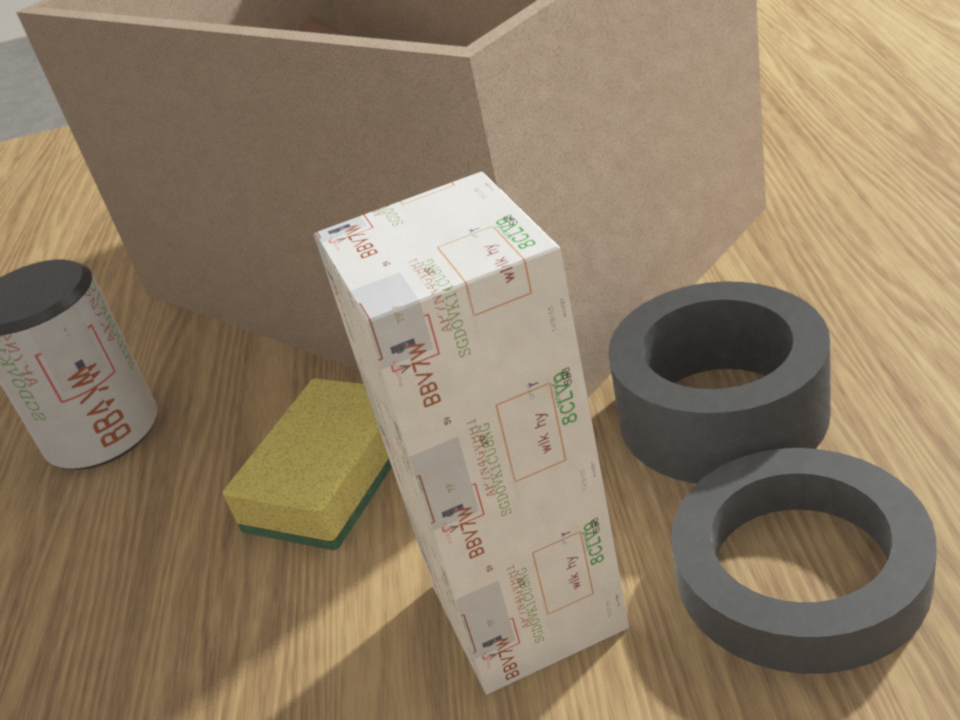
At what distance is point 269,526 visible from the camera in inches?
21.99

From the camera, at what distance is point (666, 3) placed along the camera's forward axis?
0.57 metres

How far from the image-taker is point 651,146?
0.59 metres

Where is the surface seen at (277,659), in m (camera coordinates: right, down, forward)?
(-0.095, 0.141, 0.499)

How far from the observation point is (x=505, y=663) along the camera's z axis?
45.4 centimetres

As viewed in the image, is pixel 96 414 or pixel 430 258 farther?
pixel 96 414

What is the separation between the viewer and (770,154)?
2.591 ft

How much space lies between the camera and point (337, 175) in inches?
22.32

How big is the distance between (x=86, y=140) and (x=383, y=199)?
284 millimetres

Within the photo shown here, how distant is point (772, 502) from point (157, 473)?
13.92 inches

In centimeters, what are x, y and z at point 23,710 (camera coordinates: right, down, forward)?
(-21.7, 16.7, 50.5)

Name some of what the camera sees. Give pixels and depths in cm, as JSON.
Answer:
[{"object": "sponge", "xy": [313, 469], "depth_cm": 55.6}, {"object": "box", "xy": [483, 419], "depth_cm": 38.1}]

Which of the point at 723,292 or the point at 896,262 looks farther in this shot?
the point at 896,262

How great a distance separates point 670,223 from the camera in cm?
63.1

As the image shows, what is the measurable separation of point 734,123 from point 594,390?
19.7 centimetres

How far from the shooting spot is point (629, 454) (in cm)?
56.3

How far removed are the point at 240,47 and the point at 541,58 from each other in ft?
0.54

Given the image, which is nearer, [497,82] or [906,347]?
[497,82]
